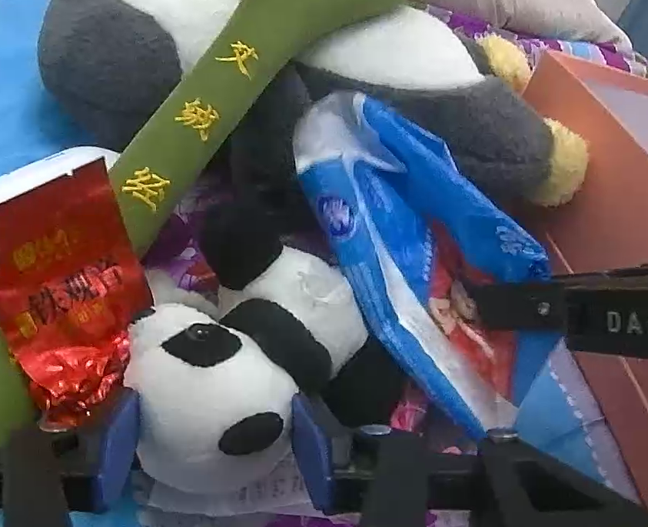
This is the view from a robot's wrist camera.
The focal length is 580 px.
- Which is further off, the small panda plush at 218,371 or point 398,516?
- the small panda plush at 218,371
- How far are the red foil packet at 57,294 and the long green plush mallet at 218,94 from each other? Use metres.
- approximately 0.107 m
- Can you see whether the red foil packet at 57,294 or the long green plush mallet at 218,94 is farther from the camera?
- the long green plush mallet
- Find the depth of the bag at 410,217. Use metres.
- approximately 0.233 m
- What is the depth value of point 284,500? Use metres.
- approximately 0.188 m
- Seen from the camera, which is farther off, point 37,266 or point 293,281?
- point 293,281
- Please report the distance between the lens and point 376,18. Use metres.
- approximately 0.301 m
